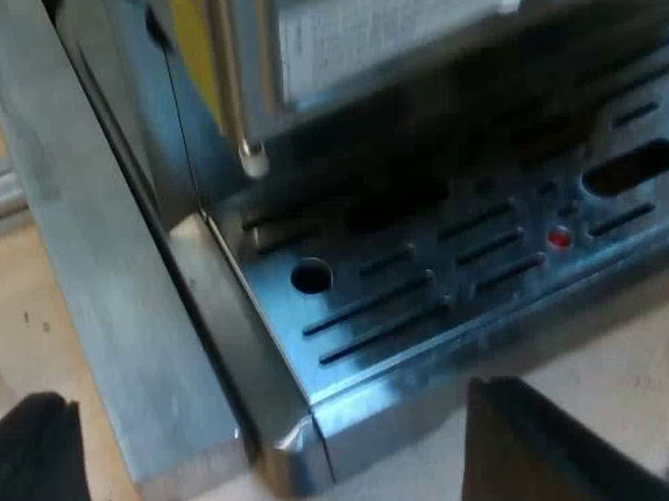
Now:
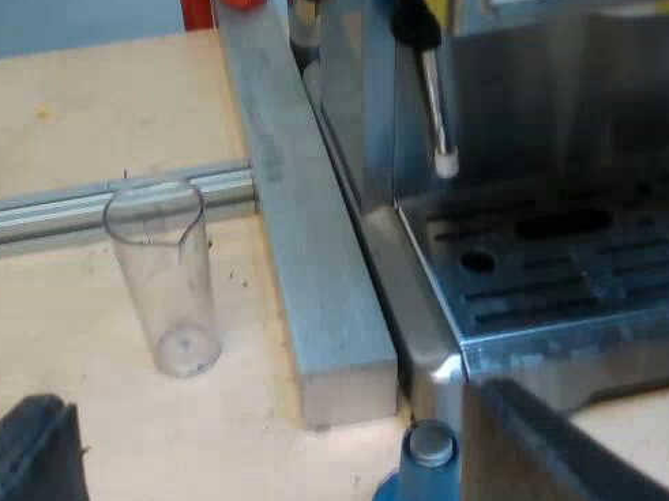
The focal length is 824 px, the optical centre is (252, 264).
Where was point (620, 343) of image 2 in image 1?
[478, 360]
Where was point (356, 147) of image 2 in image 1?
[141, 151]
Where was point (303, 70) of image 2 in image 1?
[53, 15]
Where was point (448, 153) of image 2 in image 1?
[254, 153]
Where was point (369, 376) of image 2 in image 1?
[212, 456]
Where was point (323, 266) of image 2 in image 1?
[132, 316]
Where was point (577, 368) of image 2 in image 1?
[438, 394]
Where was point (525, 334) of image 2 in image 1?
[378, 369]
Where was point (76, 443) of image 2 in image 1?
on the gripper
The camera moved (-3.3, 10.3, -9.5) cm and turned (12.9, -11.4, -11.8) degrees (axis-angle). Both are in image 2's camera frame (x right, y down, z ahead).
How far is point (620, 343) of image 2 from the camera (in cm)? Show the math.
Same point in image 1: (478, 360)
Lens distortion: small
Corrected for the turn = (478, 360) rotated by (-12.9, 11.4, 11.8) degrees = (638, 643)
Parallax in y = 643 - 343 = 300 px
Pixels from centre = 643 - 264 = 379 px
Depth = (focal length * move down - pixels from centre * move ahead) / parallax = (824 * 10.3 - 379 * (-9.5)) / 300 = (8487.2 - (-3600.5)) / 300 = 12087.7 / 300 = 40.3 cm
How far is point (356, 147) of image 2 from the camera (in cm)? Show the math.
Same point in image 1: (141, 151)
Lens distortion: small
Corrected for the turn = (141, 151) rotated by (-12.9, 11.4, 11.8) degrees = (312, 334)
Parallax in y = 334 - 147 = 187 px
Pixels from centre = 334 - 264 = 70 px
Depth = (focal length * move down - pixels from centre * move ahead) / parallax = (824 * 10.3 - 70 * (-9.5)) / 187 = (8487.2 - (-665)) / 187 = 9152.2 / 187 = 48.9 cm
